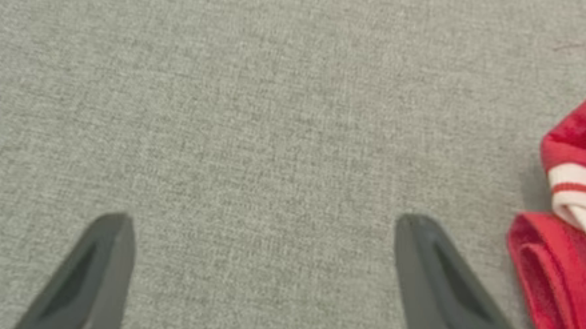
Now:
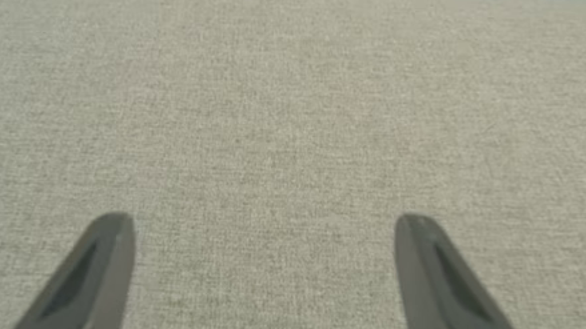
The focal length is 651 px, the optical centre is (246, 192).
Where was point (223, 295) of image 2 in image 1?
[363, 104]
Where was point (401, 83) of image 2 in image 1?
out of view
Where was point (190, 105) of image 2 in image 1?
out of view
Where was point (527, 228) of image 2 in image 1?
out of view
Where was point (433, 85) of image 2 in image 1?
out of view
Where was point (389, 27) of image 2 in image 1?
out of view
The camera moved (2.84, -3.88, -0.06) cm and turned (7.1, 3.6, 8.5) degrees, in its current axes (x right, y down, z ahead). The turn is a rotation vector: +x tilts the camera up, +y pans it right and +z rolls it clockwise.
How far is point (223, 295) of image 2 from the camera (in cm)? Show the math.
In image 1: (363, 104)
Lens distortion: small
Without the rotation = (363, 104) rotated by (-7.1, -3.6, -8.5) degrees = (312, 172)
Disparity in y = 172 - 295 = -123 px
Pixels from centre = 172 - 192 = -20 px
Depth = (focal length · move down - pixels from centre · move ahead) / disparity = (651 · (-3.88) - (-20) · (-0.06)) / (-123) = (-2525.88 - 1.2) / (-123) = -2527.08 / (-123) = 20.5 cm
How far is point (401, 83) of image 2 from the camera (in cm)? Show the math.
In image 1: out of view, so can't triangulate
Depth ≈ 30.8 cm
